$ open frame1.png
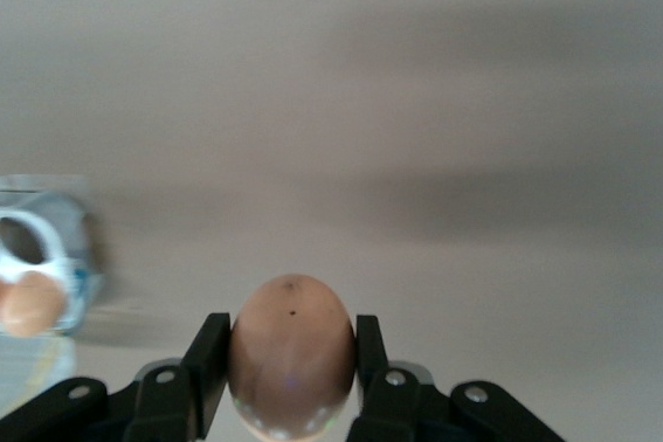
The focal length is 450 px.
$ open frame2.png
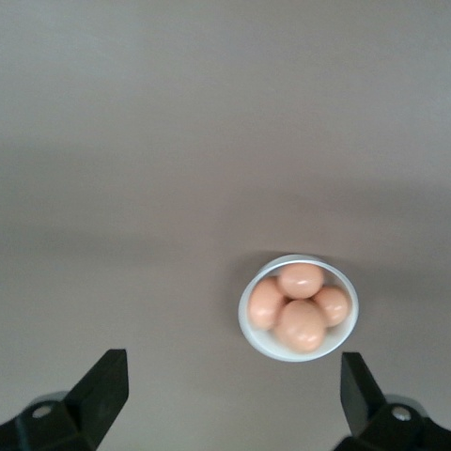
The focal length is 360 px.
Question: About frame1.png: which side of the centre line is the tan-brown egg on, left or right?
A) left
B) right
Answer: A) left

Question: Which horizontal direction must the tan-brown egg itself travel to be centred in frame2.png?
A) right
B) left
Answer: B) left

